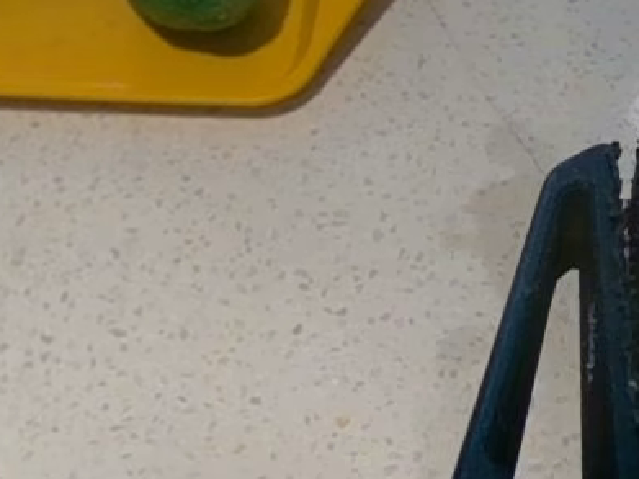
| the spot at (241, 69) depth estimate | 43.5 centimeters |
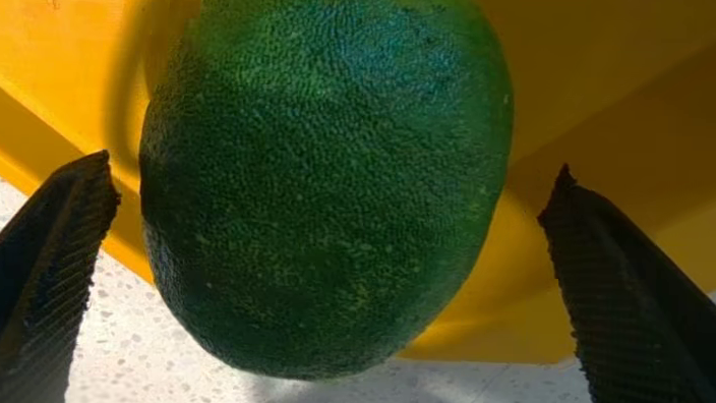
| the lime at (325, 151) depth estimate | 8.8 centimeters |
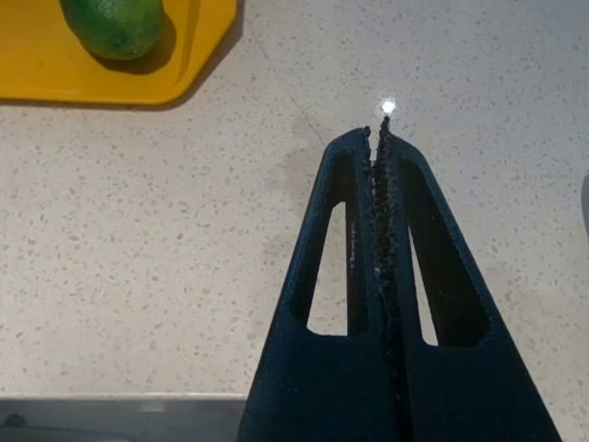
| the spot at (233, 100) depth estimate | 41.5 centimeters |
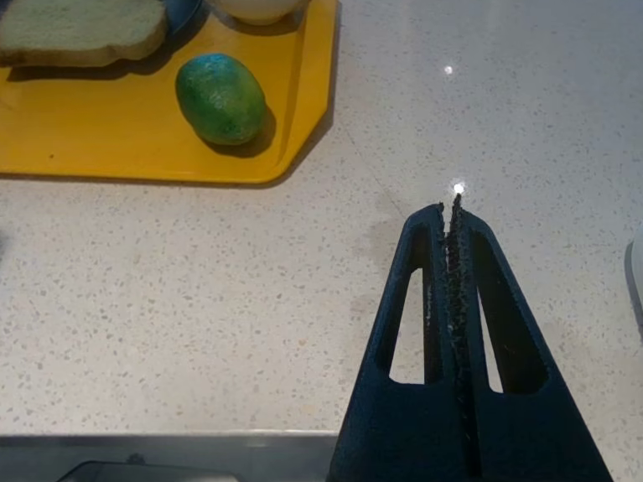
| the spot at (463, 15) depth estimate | 51.8 centimeters |
